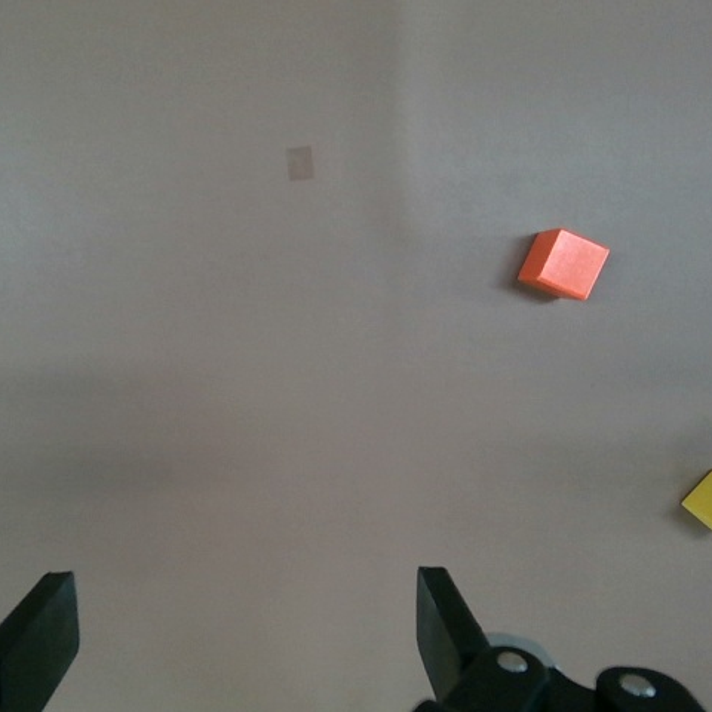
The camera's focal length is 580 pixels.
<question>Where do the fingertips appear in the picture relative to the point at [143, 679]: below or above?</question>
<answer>Above.</answer>
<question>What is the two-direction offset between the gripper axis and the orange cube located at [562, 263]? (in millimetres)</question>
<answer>Right by 250 mm, up by 119 mm.</answer>
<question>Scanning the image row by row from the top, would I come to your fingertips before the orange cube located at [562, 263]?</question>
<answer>No.</answer>
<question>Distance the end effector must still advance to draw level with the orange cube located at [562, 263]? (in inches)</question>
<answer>Approx. 13.6 in.</answer>
